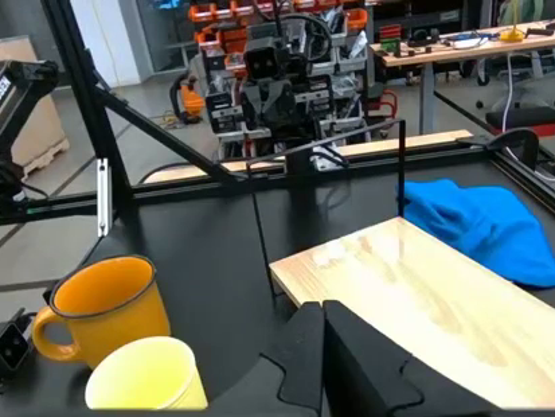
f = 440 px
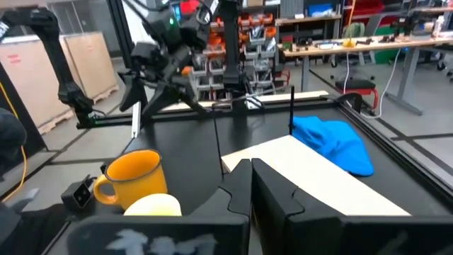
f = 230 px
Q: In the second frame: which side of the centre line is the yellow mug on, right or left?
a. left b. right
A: a
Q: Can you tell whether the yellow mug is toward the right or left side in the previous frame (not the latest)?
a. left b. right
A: a
